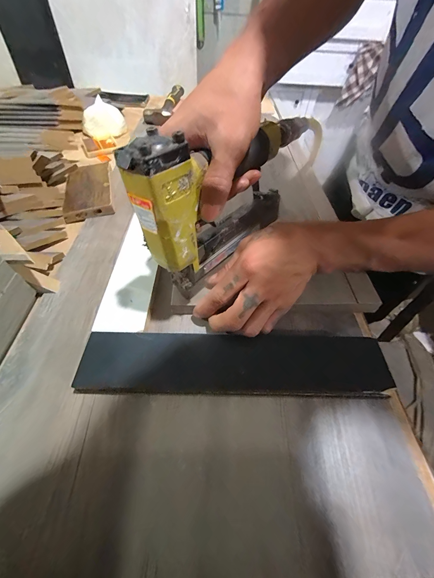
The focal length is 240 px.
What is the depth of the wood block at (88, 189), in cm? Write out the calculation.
Edge pixels: (83, 166), (83, 221)
Real span ≈ 9.6 cm
Span in pixels = 221 − 166 = 55 px
Depth = focal length × real span ÷ span in pixels = 240 × 9.6 ÷ 55 = 41.9 cm
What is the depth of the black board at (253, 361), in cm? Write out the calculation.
Edge pixels: (79, 361), (386, 365)
Real span ≈ 29.9 cm
Span in pixels = √((386 − 79)² + (365 − 361)²) = 307 px
Depth = focal length × real span ÷ span in pixels = 240 × 29.9 ÷ 307 = 23.4 cm
